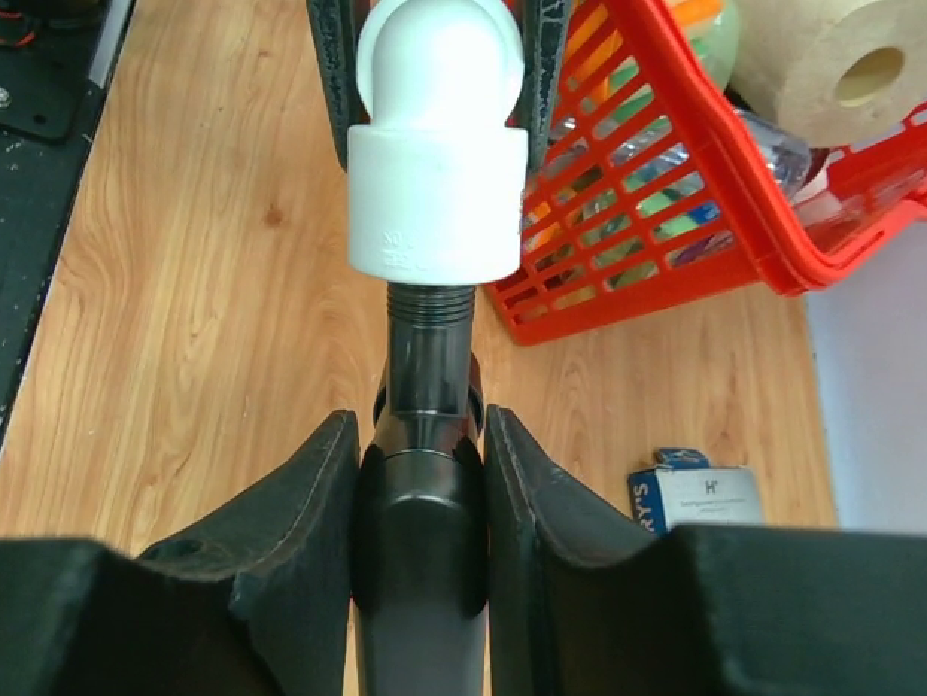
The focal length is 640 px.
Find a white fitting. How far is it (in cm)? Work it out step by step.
Location: (435, 167)
Endpoints: (349, 142), (526, 142)
Apparent size = 526 − 349 = 177 px
Actual size ≈ 3.4 cm
Distance = focal length × actual size ÷ apparent size = 640 × 3.4 ÷ 177 = 12.3 cm
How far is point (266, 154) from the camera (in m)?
0.438
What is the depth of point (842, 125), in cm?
42.2
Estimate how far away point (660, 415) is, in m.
0.548
